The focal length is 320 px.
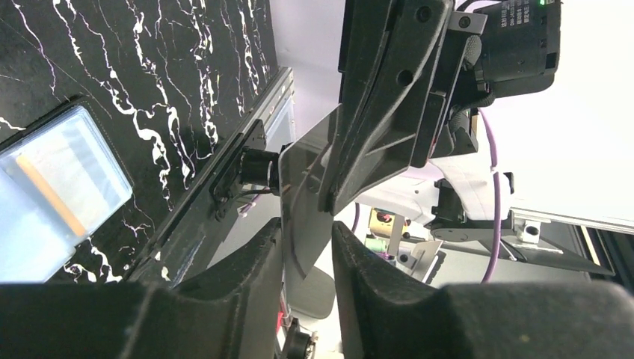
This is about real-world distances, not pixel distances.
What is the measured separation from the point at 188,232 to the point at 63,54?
26.8cm

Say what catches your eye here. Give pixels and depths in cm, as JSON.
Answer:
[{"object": "black credit card", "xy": [300, 200], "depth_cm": 15.9}]

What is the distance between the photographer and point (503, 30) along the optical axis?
223 mm

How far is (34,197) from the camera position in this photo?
0.230 meters

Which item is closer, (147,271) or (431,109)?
(431,109)

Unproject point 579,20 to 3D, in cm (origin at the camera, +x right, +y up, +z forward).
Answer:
(42.9, 25.9, 51.0)

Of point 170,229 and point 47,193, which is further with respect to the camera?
point 170,229

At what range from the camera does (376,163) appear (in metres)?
0.201

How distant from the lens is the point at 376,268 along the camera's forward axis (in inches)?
3.38

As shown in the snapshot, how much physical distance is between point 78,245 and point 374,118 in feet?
0.885

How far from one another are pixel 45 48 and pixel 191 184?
9.07 inches

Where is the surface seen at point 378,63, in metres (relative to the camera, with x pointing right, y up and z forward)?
(0.036, 0.064, 0.173)

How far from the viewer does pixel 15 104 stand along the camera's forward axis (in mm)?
218

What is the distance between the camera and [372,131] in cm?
16.9

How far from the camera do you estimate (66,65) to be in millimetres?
247

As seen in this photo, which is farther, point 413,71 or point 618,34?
point 618,34

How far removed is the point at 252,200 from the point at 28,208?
42.9 centimetres

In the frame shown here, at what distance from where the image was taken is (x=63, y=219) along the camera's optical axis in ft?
0.830
